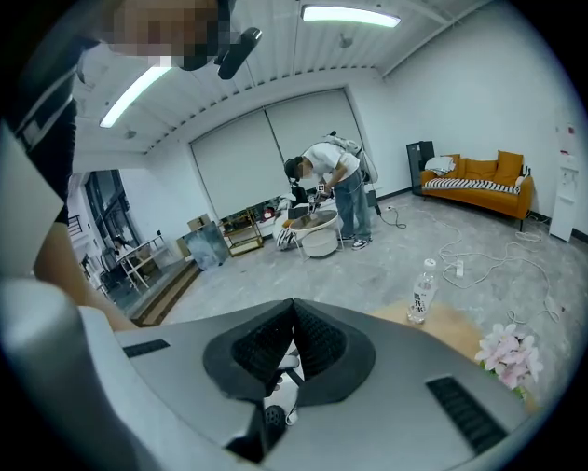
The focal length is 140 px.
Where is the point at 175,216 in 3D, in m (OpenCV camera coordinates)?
(-2.670, -0.405, 2.624)

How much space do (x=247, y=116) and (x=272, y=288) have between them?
10.186ft

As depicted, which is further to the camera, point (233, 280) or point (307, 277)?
point (233, 280)

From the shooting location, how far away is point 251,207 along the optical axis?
2.853 m

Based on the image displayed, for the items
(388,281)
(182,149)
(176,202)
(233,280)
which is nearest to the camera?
(388,281)

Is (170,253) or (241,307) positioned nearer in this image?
(241,307)

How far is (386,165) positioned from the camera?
2.409 m

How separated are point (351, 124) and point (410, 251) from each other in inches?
106.61

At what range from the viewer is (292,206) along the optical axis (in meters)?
2.638

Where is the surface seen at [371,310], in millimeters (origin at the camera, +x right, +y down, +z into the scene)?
(533, 521, 839)

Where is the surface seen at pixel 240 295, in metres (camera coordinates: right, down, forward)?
(-0.606, 0.682, 1.490)

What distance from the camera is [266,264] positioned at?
1961mm

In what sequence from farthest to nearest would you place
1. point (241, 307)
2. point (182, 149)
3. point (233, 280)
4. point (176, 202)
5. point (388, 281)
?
point (176, 202)
point (182, 149)
point (233, 280)
point (241, 307)
point (388, 281)

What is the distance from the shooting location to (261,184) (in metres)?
2.710

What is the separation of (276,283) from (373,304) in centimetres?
97.5

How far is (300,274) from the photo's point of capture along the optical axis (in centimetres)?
149.2

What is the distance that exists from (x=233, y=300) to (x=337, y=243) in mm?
1382

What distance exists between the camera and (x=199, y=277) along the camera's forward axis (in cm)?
227.5

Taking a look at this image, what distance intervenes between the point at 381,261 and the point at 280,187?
89.44 inches

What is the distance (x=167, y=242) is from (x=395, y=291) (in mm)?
4261

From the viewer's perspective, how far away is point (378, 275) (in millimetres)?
1078

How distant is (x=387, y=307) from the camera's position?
0.419m

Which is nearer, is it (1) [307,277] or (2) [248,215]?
(1) [307,277]
